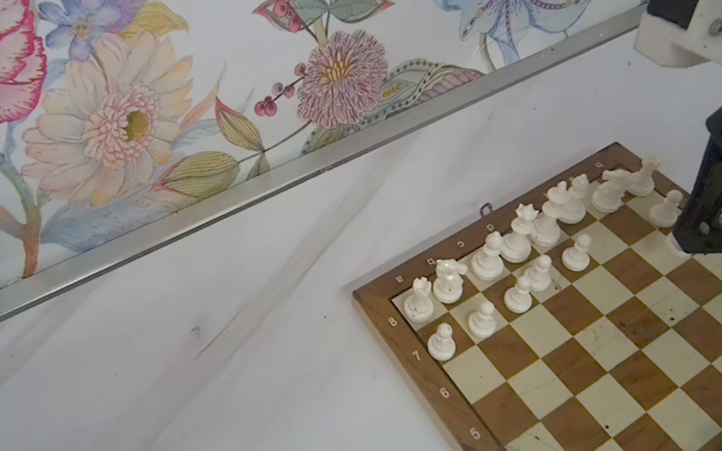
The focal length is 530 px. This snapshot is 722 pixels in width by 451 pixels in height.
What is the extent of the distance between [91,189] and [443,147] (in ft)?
0.931

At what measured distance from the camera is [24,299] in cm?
37.6

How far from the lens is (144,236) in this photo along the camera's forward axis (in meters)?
0.411

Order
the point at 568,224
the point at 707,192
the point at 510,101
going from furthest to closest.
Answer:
1. the point at 510,101
2. the point at 568,224
3. the point at 707,192

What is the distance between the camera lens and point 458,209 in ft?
1.368

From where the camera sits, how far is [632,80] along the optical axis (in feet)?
1.656

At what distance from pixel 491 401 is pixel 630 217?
0.168 m

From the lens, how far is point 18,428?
1.006ft

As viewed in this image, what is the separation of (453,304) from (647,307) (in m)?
0.115

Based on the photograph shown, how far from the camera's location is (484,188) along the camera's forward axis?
42.9 cm

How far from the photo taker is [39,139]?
1.123 ft

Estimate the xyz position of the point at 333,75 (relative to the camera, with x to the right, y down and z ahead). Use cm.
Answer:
(-2.7, -12.0, 45.5)

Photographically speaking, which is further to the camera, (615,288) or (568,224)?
(568,224)

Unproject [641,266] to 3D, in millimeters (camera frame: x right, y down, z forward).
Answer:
(176, 25, 369)

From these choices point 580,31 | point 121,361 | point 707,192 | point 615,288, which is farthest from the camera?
point 580,31

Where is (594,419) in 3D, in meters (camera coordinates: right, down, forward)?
(0.124, 0.098, 0.308)

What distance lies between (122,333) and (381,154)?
0.798ft

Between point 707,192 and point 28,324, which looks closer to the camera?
point 707,192

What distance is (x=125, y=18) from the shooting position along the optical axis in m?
0.331

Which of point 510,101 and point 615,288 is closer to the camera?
point 615,288

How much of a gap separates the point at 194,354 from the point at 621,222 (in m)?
0.300

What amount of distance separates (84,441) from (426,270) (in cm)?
24.0

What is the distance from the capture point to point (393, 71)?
1.612ft
